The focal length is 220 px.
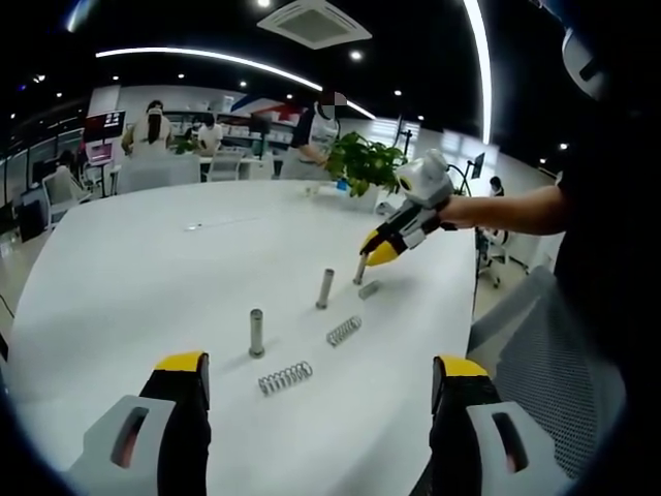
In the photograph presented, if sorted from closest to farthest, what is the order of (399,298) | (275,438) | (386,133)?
(275,438), (399,298), (386,133)

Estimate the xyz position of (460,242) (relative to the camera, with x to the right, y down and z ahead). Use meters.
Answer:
(0.575, -0.060, 0.809)

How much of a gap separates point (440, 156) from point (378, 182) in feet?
1.970

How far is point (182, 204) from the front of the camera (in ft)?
1.991

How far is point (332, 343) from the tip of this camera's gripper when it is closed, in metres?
0.128

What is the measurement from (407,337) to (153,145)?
2.305 metres

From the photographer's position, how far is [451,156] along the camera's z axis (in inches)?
148.81

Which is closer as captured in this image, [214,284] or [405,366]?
[405,366]

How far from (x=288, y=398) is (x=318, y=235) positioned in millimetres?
421

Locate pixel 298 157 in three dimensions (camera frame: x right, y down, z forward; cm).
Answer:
(-18.3, -66.7, 136.5)

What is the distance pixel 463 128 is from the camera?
3397 millimetres

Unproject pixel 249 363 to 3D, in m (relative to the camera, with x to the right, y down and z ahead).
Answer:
(-0.076, 0.107, 0.190)

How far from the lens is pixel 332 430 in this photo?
0.461 feet

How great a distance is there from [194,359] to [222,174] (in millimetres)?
3107

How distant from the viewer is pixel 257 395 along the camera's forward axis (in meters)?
0.159

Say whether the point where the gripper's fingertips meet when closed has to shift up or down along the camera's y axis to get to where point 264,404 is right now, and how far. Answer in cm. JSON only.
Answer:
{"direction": "down", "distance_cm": 7.0}

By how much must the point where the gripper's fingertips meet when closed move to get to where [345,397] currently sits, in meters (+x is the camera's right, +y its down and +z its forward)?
(0.015, 0.074, 0.059)

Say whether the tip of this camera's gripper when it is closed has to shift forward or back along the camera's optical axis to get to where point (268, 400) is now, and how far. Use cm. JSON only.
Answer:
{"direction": "forward", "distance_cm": 4.2}

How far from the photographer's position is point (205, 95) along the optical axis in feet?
11.215

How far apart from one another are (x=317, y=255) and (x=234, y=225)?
0.765 feet

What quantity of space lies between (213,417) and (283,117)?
234.05 inches

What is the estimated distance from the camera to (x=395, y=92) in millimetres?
3364

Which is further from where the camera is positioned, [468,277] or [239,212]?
[239,212]

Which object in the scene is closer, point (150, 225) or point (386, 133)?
point (150, 225)

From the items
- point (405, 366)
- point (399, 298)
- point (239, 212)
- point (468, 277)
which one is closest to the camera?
point (405, 366)

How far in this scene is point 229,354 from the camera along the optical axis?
0.192 m

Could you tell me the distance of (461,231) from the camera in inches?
40.86
